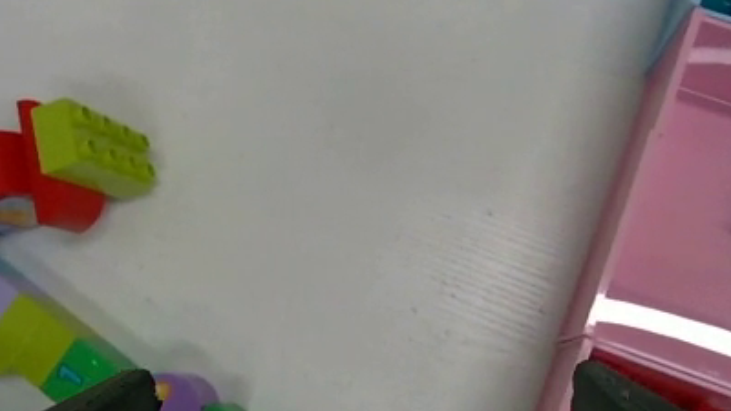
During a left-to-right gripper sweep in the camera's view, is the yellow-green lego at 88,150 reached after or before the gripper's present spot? before
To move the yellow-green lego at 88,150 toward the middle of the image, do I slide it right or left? right
